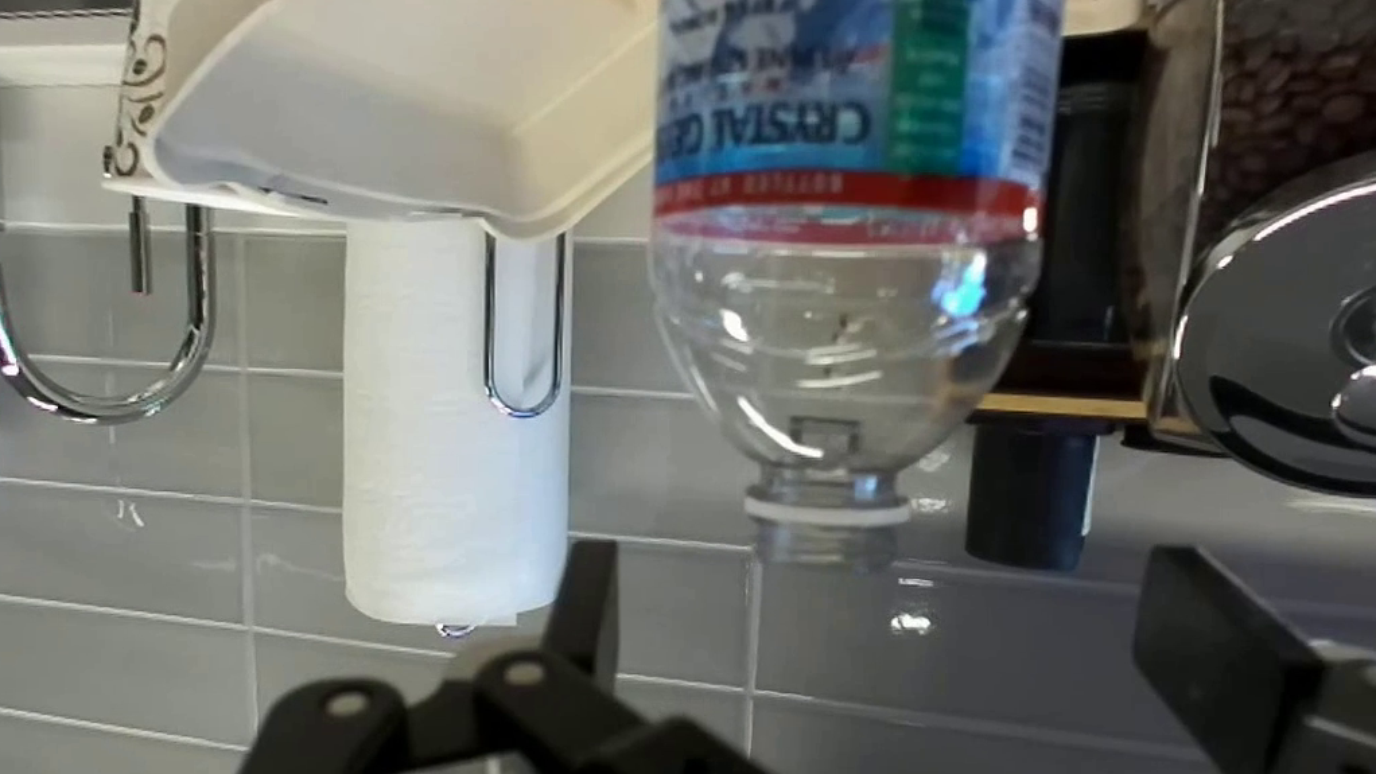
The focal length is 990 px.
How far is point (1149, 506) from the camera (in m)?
0.60
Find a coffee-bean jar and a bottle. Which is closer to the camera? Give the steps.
Coffee-bean jar: pixel (1337, 207), depth ≈ 27.6 cm
Bottle: pixel (852, 136), depth ≈ 13.6 cm
Compare the depths: 13.6 < 27.6
Closer to the camera: bottle
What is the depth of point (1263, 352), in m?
0.31
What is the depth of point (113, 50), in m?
0.64
